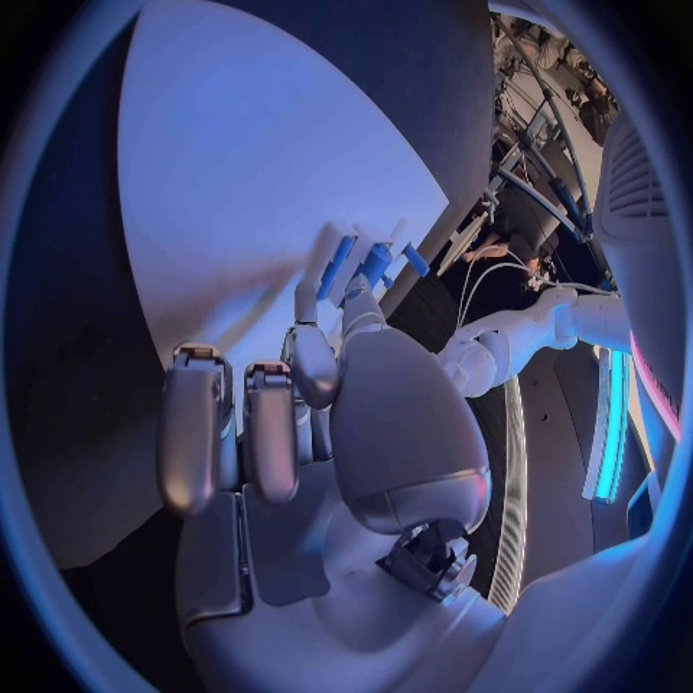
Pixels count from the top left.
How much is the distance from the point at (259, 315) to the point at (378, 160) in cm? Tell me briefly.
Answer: Estimated: 12.0 cm.
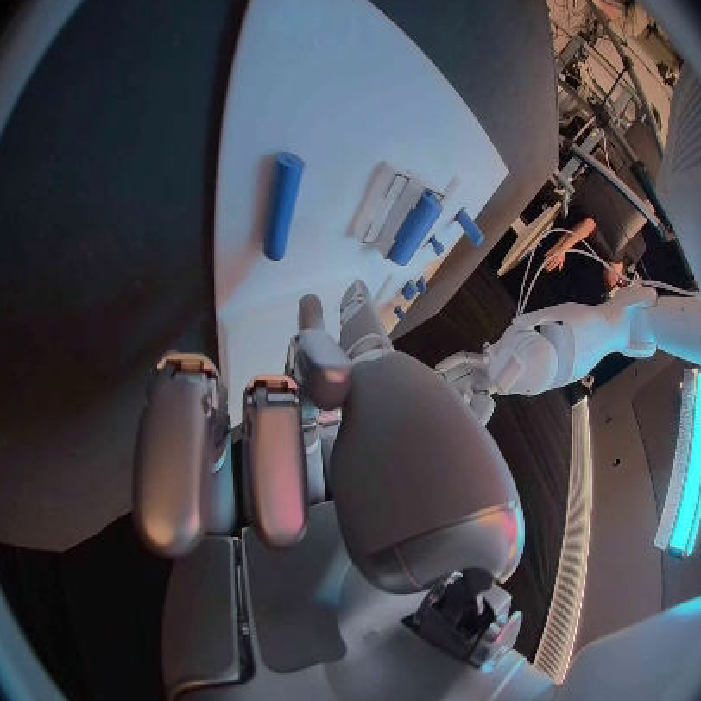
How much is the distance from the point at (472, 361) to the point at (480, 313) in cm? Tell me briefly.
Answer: Estimated: 169.7 cm.
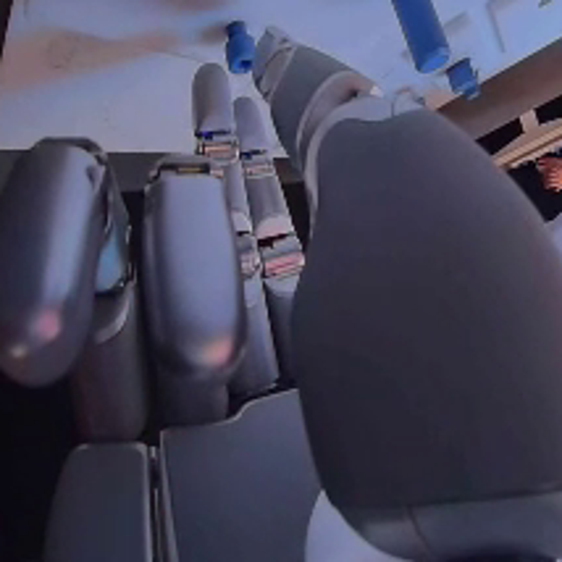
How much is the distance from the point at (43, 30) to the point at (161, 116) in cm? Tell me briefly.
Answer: Estimated: 10.2 cm.
